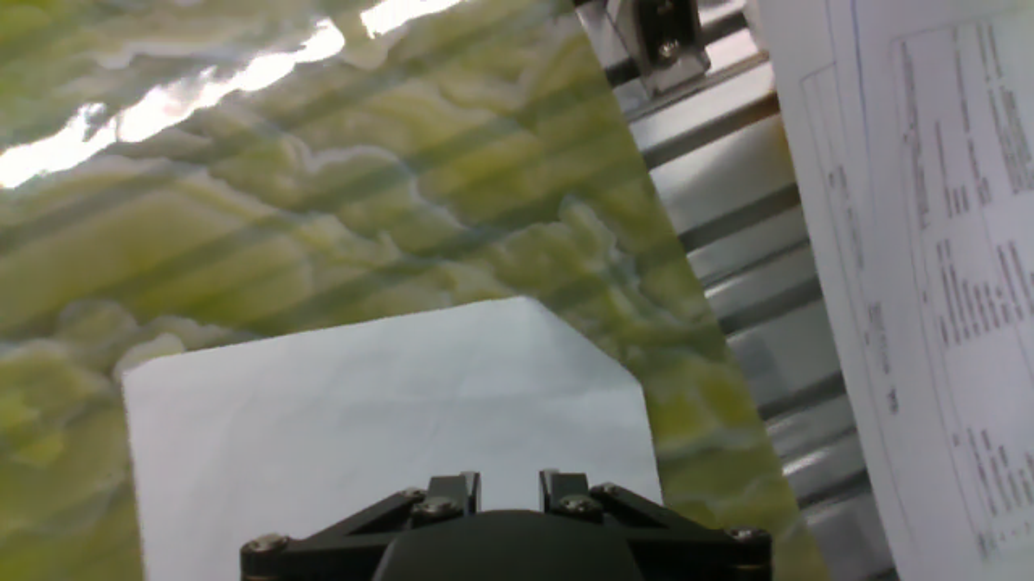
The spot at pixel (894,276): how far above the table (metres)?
0.03 m
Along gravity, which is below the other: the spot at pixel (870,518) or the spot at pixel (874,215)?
the spot at pixel (870,518)
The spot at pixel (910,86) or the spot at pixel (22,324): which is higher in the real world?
the spot at pixel (910,86)
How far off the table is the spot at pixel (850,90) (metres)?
0.06 m
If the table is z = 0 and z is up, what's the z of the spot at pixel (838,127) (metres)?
0.05 m
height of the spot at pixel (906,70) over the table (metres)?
0.04 m
